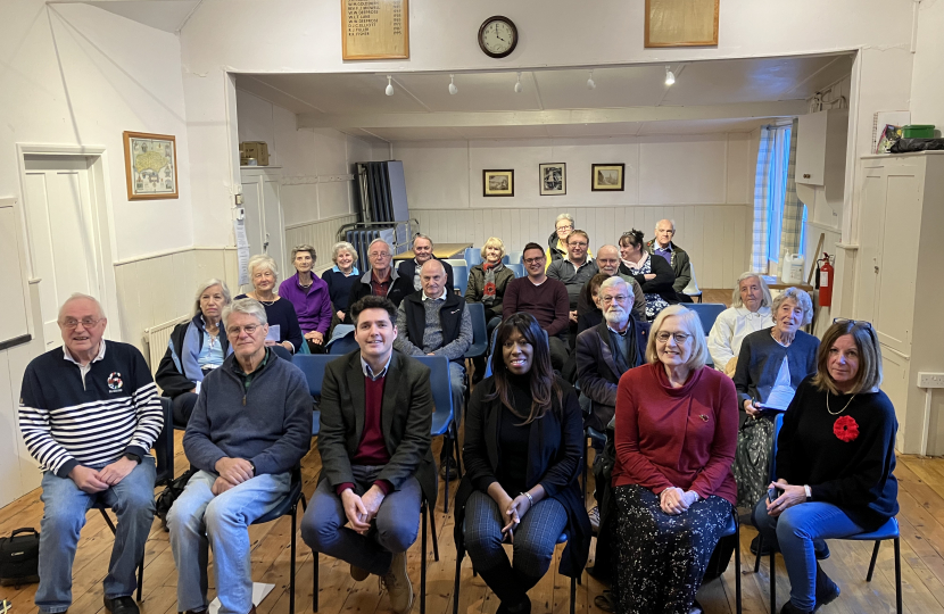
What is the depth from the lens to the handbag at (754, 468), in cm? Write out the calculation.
Opposite edges: (758, 417), (749, 509)
Real span parallel to the image plane ≈ 38.3 cm
Span in the image = sqrt((758 - 749)^2 + (509 - 417)^2) = 92 px
Focal length ≈ 730 px
Depth = focal length * real span / span in the image = 730 * 38.3 / 92 = 303.9 cm
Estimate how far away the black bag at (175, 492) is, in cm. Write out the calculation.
Opposite edges: (194, 468), (163, 529)
Real span parallel to the image plane ≈ 30.2 cm
Span in the image = sqrt((194 - 163)^2 + (529 - 468)^2) = 68 px
Depth = focal length * real span / span in the image = 730 * 30.2 / 68 = 324.2 cm
